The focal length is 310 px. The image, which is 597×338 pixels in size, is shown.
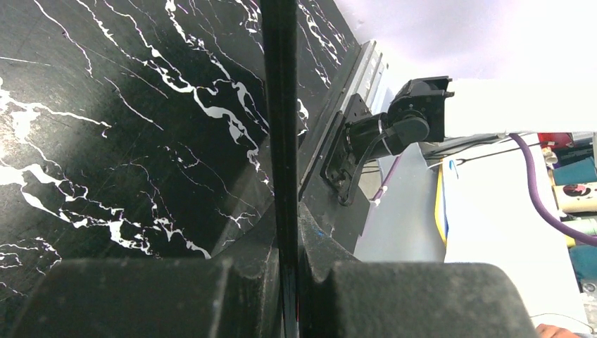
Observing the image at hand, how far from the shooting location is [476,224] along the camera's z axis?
889 mm

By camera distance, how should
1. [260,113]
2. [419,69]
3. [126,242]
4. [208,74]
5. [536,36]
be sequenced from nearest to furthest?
[126,242], [208,74], [260,113], [536,36], [419,69]

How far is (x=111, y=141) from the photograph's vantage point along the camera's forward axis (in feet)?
0.705

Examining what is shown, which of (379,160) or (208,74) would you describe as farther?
(379,160)

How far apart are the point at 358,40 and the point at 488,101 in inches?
14.56

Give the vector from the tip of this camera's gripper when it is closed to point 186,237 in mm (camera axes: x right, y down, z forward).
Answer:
(-83, 35, 92)

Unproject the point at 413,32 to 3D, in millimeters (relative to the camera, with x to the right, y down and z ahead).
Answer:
(238, -276, 596)

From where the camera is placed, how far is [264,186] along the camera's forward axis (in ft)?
1.041

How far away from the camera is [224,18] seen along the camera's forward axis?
12.86 inches

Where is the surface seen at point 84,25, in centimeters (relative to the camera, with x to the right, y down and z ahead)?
(-15.1, -10.6, 21.7)

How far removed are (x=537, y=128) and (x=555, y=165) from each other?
9.902 ft

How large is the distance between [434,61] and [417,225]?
339 millimetres

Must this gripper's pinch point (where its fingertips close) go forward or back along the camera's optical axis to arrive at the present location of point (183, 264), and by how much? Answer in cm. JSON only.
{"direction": "back", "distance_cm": 11.6}

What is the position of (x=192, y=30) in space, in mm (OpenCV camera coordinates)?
(-96, -136, 290)

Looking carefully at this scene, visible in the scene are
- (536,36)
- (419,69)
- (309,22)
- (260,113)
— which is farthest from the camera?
(419,69)

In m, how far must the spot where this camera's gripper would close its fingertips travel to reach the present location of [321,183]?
0.245

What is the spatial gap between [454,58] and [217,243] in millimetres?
596

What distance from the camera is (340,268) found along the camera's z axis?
33 mm

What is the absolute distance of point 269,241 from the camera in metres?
0.090

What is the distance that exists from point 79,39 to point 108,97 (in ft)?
0.145

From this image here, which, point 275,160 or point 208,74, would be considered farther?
point 208,74

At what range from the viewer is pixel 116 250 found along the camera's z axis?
0.664 ft

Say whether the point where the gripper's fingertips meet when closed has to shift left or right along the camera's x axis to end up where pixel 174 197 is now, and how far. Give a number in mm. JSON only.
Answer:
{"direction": "left", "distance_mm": 92}

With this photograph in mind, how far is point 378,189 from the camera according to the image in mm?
509

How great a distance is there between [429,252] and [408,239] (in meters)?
0.101

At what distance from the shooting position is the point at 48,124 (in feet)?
0.620

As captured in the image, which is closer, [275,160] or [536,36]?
[275,160]
